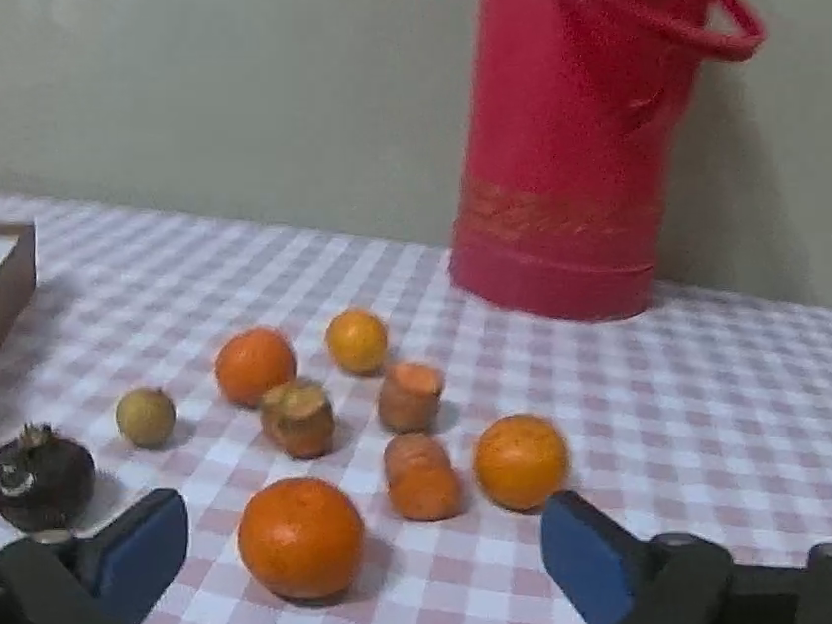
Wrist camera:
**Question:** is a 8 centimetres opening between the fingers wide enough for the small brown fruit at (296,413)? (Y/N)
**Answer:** Y

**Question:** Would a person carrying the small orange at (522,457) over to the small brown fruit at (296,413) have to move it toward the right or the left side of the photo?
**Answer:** left

